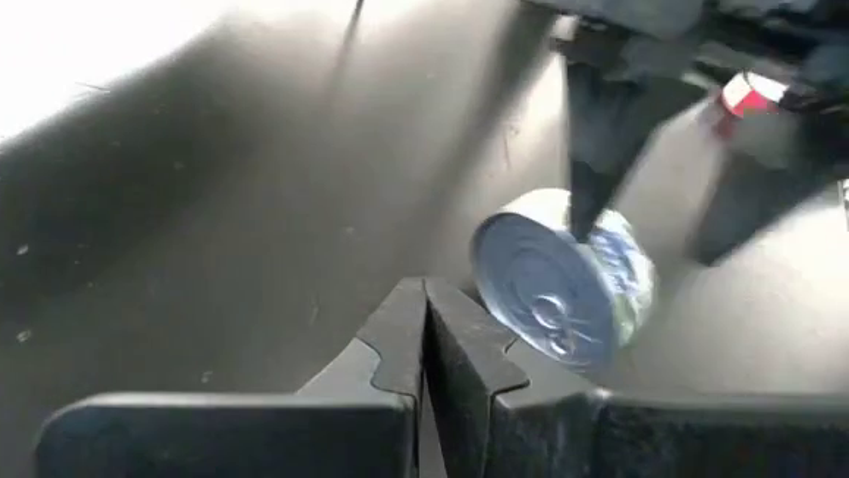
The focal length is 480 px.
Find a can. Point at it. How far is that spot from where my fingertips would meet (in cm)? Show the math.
Where the fingertips would meet: at (426, 301), depth ~ 11.0 cm
Can: at (563, 280), depth ~ 20.5 cm
Forward = object depth - fingertip depth = 20.5 - 11.0 = 9.5 cm
Right of the fingertips ~ 6.8 cm
Down from the fingertips ~ 0.8 cm
Distance = sqrt(forward**2 + right**2 + down**2) = sqrt(9.5**2 + 6.8**2 + 0.8**2) = 11.7 cm
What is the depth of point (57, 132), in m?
0.267
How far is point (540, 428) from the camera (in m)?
0.047
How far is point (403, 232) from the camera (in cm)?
28.7
